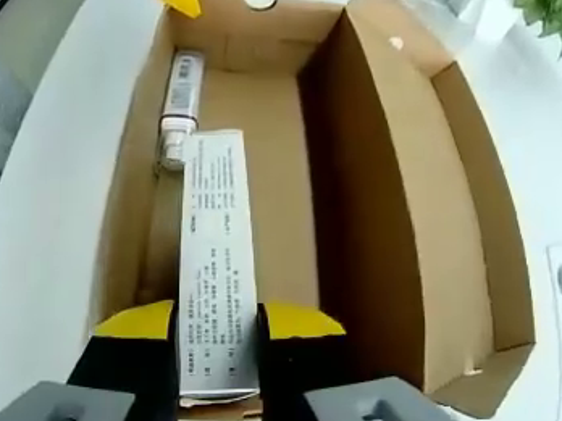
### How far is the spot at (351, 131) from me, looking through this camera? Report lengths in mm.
Approx. 249 millimeters

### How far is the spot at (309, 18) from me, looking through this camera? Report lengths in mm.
Approx. 258 millimeters

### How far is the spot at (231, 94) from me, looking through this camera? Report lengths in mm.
Approx. 295 millimeters

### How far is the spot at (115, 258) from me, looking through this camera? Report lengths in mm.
Approx. 156 millimeters

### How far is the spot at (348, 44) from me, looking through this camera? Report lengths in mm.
Approx. 250 millimeters

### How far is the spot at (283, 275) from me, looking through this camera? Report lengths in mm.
Approx. 241 millimeters

